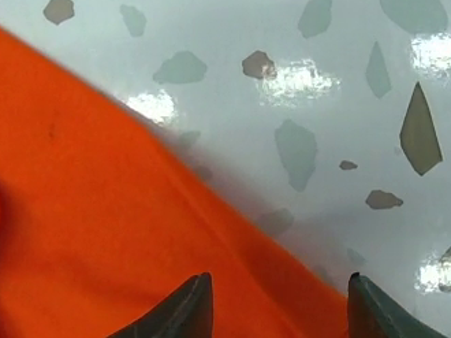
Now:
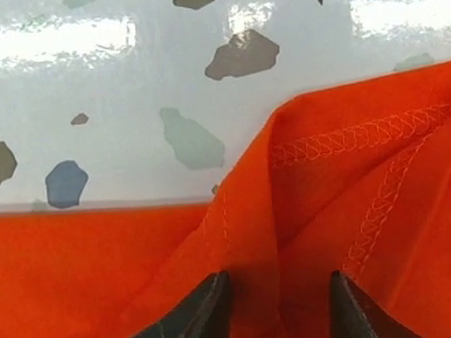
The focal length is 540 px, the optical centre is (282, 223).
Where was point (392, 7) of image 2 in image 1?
out of view
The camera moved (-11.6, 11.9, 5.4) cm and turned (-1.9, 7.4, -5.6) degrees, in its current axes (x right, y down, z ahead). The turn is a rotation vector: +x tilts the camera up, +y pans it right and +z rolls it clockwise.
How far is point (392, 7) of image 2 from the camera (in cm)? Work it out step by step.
In image 1: out of view, so can't triangulate
Estimated depth: about 14.4 cm
